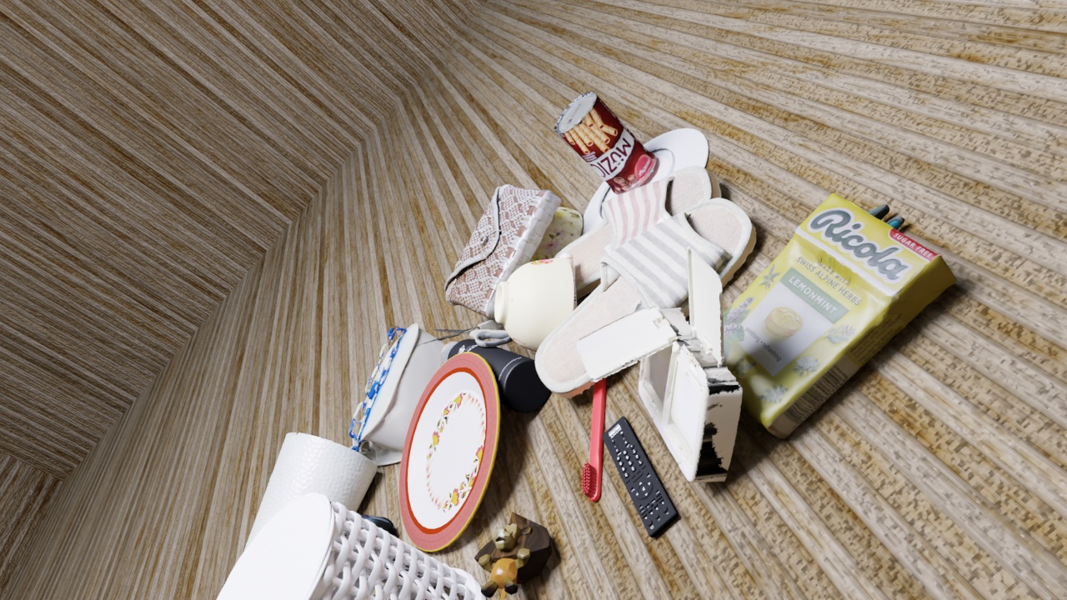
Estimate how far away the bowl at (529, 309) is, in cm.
89.3
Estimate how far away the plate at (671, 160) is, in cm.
99.6
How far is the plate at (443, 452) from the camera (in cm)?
88.9
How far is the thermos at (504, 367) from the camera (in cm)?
95.3
